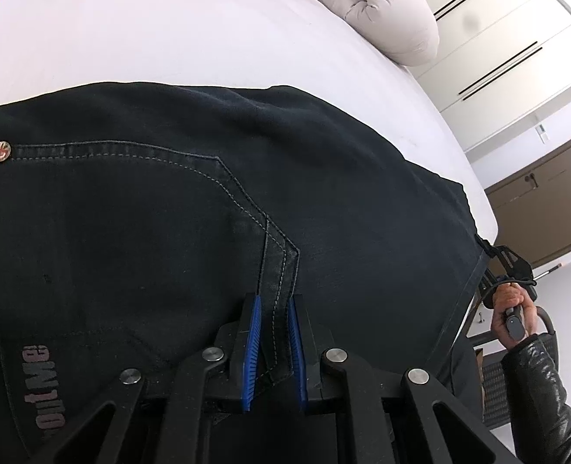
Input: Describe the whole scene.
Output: Dark pants with visible stitching lie spread across a white surface, with a black gripper with blue tips reaching in from the bottom. At the right, a hand in a dark sleeve holds a black device near the end of the garment. A pale cushion-like object and white cabinet fronts are visible in the background.
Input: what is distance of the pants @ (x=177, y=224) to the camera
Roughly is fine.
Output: Around 0.11m.
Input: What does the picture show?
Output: A gripper with blue tips is over a dark pair of pants spread on a white surface, with a person's hand holding a black device at the right.
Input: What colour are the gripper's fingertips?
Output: The gripper's fingertips are blue.
